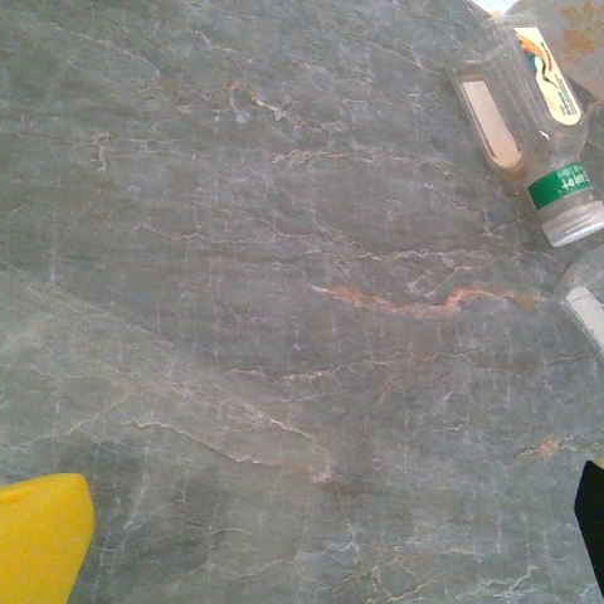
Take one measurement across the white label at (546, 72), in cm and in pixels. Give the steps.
Actual size: about 7.5 cm
Edges: (524, 28), (572, 123)
Size in pixels = sqrt((572 - 524)^2 + (123 - 28)^2) = 106 px
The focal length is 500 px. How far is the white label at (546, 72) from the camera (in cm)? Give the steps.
Distance from the camera = focal length * actual size / size in pixels = 500 * 7.5 / 106 = 35.4 cm
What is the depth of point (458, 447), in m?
0.291
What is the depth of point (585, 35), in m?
0.428
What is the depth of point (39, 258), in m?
0.231
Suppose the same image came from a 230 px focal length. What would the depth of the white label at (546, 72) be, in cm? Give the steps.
Distance from the camera = focal length * actual size / size in pixels = 230 * 7.5 / 106 = 16.3 cm
